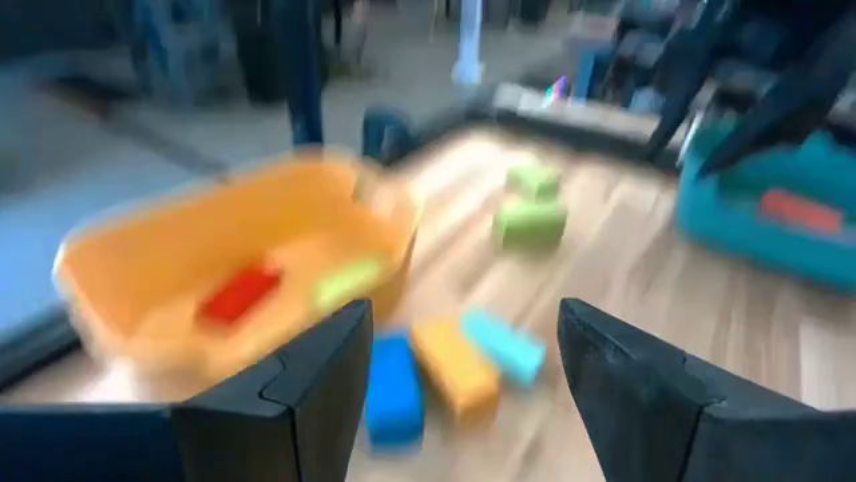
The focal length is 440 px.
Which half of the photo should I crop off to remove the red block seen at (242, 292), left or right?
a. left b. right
a
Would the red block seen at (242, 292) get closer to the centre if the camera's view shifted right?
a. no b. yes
a
